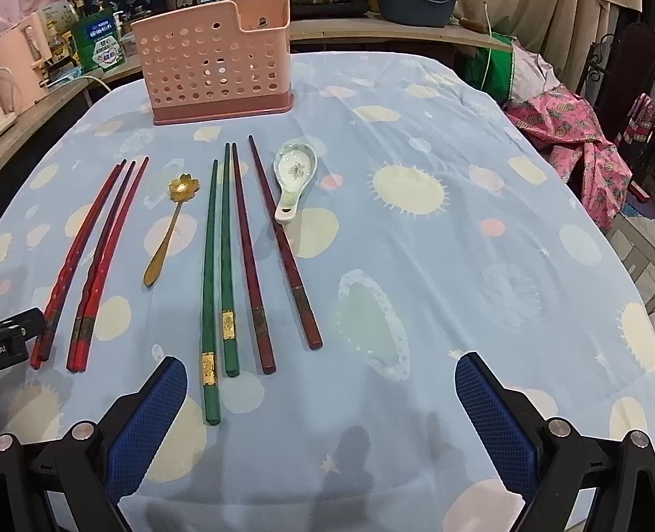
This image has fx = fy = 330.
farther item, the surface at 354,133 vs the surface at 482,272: the surface at 354,133
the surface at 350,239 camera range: 0.229 meters
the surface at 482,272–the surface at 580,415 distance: 0.119 meters
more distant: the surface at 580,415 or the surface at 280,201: the surface at 280,201
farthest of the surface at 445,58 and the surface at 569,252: the surface at 445,58
